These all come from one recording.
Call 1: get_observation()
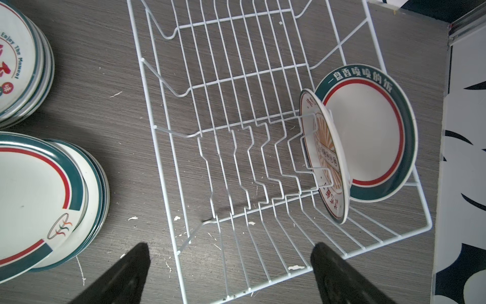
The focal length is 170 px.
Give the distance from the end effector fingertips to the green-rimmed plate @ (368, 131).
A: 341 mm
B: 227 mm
B: 227 mm
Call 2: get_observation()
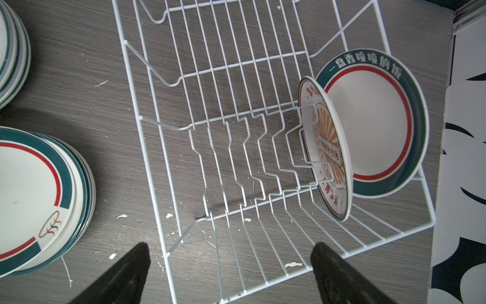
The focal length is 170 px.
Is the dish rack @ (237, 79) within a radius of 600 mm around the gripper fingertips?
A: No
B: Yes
B: Yes
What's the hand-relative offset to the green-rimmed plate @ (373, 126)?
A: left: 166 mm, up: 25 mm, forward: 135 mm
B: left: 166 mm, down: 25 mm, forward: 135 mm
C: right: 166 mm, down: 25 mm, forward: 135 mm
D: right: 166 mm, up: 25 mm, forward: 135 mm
D: right: 166 mm, up: 25 mm, forward: 135 mm
